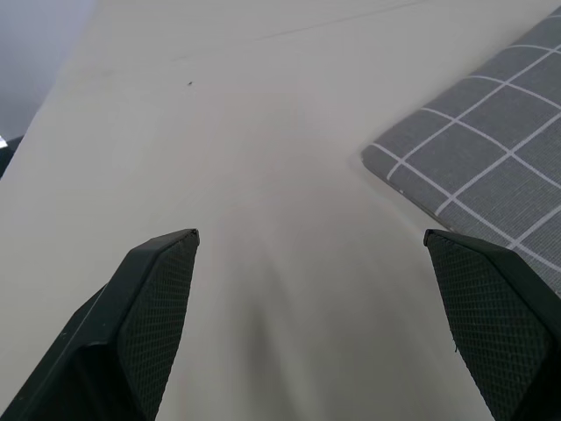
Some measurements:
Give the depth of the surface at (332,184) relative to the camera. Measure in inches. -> 7.9 inches.
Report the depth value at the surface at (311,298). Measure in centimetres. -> 15.9 centimetres.
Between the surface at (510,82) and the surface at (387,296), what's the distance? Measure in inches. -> 6.4 inches.
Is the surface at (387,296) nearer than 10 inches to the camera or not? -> Yep.
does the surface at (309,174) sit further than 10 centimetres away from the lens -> Yep.
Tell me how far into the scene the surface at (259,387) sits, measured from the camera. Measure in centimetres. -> 13.9 centimetres.
